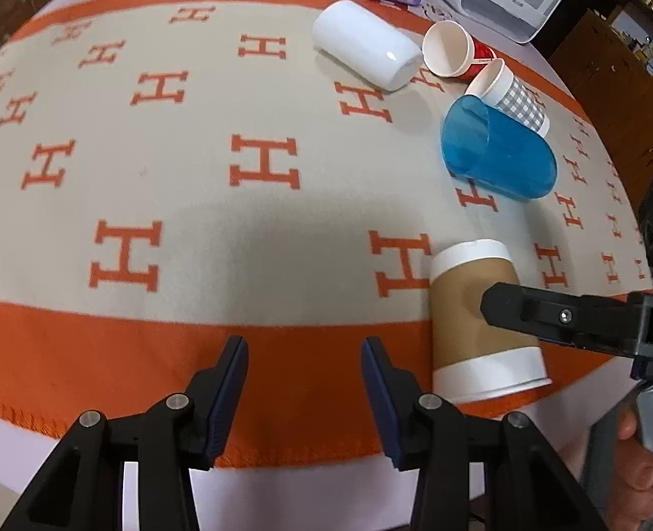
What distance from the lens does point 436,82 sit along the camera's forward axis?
291 millimetres

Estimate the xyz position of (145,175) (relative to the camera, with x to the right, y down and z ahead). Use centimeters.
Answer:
(-12.0, -6.0, 17.3)

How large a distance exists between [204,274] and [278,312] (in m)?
0.047

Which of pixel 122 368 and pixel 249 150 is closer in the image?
pixel 122 368

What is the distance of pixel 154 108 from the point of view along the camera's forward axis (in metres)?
0.191

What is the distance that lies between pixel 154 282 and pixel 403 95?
270 millimetres

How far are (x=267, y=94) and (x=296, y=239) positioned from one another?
132 millimetres

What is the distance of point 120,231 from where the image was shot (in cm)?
15.8

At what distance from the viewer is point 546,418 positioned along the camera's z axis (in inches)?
7.55

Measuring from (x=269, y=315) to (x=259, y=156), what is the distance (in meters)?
0.108

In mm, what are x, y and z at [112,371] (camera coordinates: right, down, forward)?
(-117, 60, 132)

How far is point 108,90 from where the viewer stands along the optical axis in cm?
18.6

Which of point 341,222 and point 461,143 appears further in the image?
point 461,143

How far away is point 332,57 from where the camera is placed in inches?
10.21

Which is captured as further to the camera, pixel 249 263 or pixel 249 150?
pixel 249 150

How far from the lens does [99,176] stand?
0.163m

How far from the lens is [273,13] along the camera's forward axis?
272 mm

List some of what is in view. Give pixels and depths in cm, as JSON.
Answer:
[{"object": "red cup", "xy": [451, 51], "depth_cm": 26.9}, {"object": "white cup", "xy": [363, 46], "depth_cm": 21.8}, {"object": "blue plastic cup", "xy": [496, 153], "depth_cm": 19.7}, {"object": "H-pattern cloth", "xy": [163, 156], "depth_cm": 18.0}, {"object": "checked paper cup", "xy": [511, 95], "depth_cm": 23.4}]
